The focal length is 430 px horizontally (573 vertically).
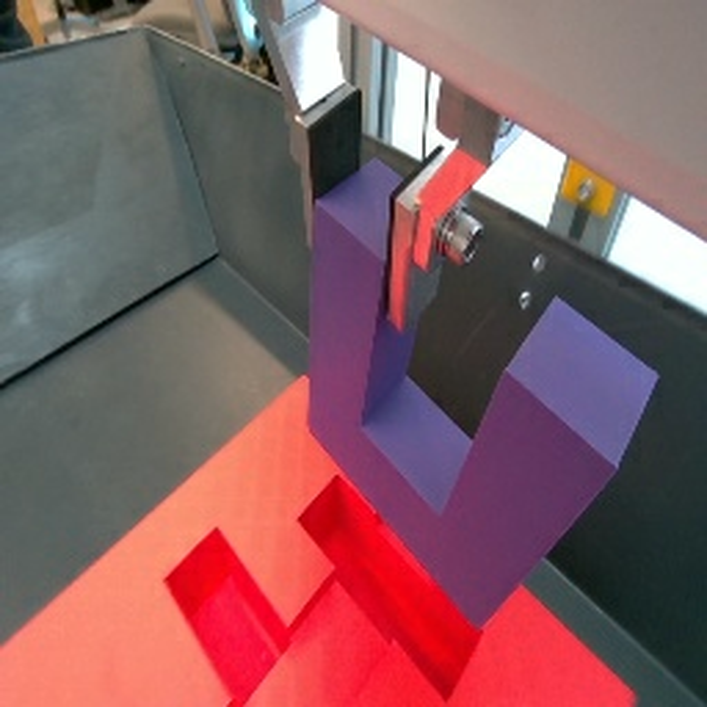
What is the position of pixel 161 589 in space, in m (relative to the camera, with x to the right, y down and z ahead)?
(-0.096, 0.093, 0.224)

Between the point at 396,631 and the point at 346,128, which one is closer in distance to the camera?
the point at 346,128

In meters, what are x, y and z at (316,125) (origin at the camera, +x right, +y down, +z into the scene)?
(-0.009, -0.050, 0.127)

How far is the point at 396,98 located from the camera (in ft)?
1.281

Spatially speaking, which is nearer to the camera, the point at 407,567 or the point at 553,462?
the point at 553,462

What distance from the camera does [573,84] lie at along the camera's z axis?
0.209 feet

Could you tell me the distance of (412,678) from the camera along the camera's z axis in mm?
202

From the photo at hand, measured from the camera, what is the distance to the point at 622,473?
0.254 metres

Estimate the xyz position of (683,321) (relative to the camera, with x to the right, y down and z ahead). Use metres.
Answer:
(0.172, -0.012, 0.218)

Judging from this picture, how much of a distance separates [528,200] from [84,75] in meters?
0.441

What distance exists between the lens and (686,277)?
272 millimetres

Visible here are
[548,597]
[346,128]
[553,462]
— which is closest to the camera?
[553,462]

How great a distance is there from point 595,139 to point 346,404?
123 mm

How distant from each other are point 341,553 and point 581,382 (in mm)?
210

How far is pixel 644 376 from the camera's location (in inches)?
4.42

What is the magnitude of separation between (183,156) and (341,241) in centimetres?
41.2

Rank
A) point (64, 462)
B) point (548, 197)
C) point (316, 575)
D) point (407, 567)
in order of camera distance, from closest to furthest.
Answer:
1. point (316, 575)
2. point (407, 567)
3. point (548, 197)
4. point (64, 462)

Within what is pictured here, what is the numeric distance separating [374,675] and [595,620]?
162mm

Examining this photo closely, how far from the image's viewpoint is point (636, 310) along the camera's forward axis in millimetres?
233

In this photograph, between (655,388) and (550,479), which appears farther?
(655,388)

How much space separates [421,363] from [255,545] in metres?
0.163

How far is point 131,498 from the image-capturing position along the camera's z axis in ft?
1.029

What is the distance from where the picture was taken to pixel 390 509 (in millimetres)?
186
